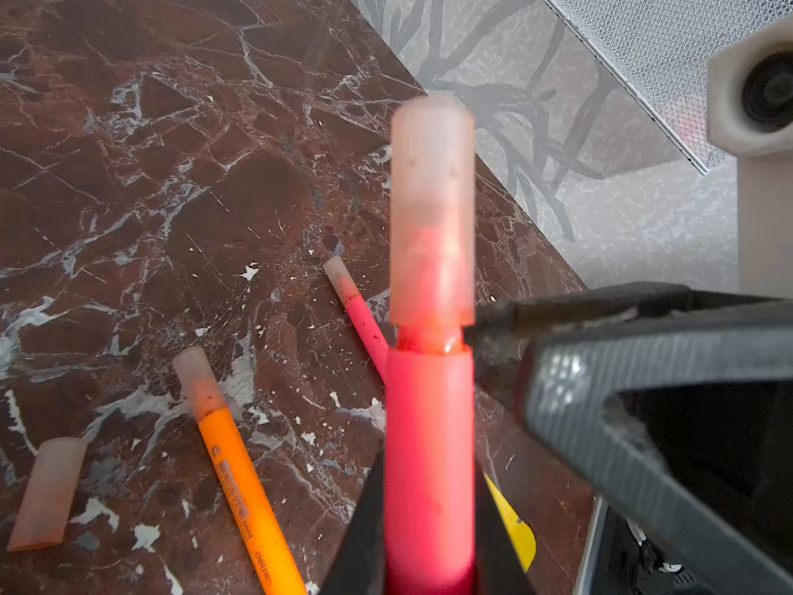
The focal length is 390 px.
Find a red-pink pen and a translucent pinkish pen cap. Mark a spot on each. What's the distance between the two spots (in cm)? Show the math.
Red-pink pen: at (429, 362), depth ≈ 6.1 cm
Translucent pinkish pen cap: at (433, 123), depth ≈ 6.3 cm
Gap across the image ≈ 3.6 cm
Depth gap = 6.3 − 6.1 = 0.2 cm
Distance = √(gap across the image² + depth gap²) = √(3.6² + 0.2²) = 3.6 cm
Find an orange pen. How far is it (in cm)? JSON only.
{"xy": [273, 560], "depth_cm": 18.1}
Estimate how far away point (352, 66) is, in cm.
50.6
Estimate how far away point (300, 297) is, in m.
0.280
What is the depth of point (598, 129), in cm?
56.0
